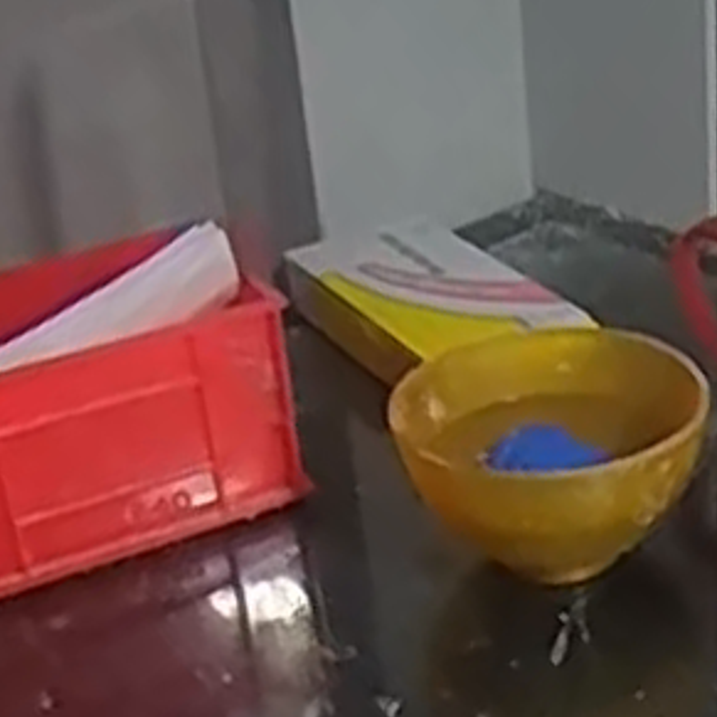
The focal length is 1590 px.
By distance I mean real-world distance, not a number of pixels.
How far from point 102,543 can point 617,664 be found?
7.74 inches

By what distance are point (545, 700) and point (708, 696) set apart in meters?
0.053

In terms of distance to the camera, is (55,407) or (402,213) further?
(402,213)

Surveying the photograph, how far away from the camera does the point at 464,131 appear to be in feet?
2.818

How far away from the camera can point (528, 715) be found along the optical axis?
50.2 centimetres

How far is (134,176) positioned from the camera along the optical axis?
822 millimetres

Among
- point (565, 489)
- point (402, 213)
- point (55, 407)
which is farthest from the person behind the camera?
point (402, 213)

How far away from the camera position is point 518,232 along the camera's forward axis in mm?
823

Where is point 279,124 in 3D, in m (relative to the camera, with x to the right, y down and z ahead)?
(-0.037, -0.113, 0.791)

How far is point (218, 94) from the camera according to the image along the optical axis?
80.5 centimetres

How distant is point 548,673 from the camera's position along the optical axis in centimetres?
51.7

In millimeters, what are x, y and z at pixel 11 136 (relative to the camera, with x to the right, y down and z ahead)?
(-165, -106, 798)

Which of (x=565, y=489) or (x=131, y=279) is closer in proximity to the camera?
(x=565, y=489)

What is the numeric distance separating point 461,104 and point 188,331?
0.327 m

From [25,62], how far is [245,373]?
0.238 metres

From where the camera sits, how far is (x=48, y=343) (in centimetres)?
55.6

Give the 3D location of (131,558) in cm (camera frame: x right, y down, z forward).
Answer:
(-8.3, 7.4, 60.1)

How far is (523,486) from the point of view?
20.25 inches

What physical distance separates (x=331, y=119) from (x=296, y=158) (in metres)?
0.027

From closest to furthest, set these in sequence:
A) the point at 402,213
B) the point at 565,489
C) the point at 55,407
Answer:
1. the point at 565,489
2. the point at 55,407
3. the point at 402,213

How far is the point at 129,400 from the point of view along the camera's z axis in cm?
57.5
